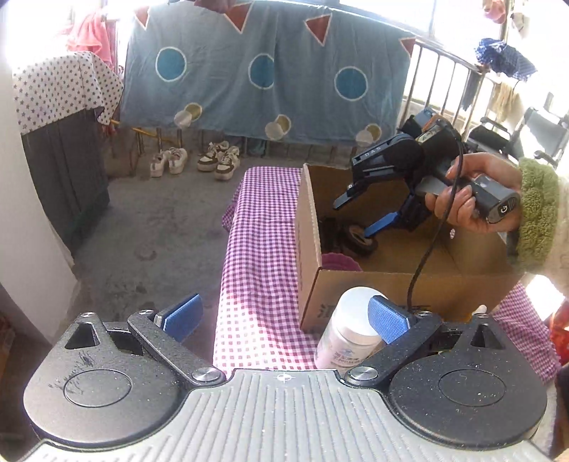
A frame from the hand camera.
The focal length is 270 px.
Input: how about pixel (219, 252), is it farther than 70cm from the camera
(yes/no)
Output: Yes.
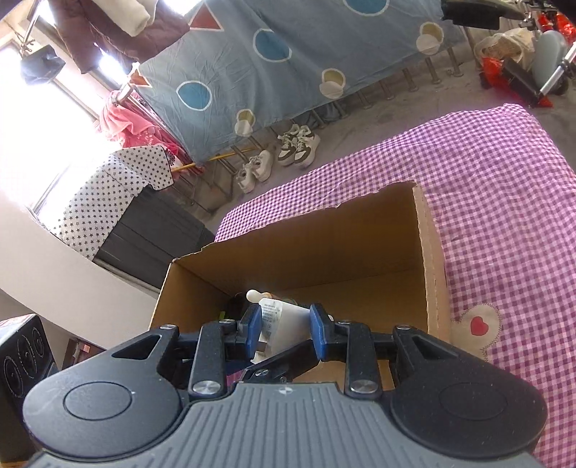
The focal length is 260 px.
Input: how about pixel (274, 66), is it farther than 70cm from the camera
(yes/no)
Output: Yes.
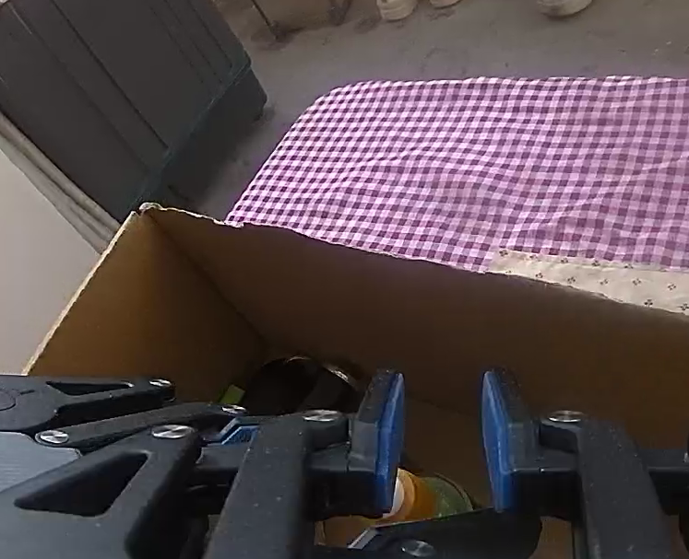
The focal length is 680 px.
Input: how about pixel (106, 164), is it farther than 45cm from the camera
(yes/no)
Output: Yes.
